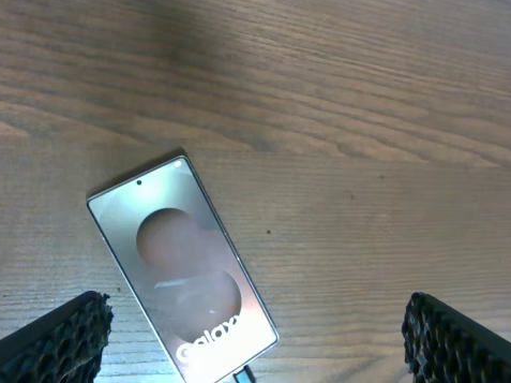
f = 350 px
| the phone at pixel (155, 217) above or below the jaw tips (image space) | above |
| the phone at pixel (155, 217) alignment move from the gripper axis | 7.9 cm left / 6.1 cm down |
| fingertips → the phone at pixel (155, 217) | 18.5 cm |
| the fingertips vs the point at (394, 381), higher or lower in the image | higher |
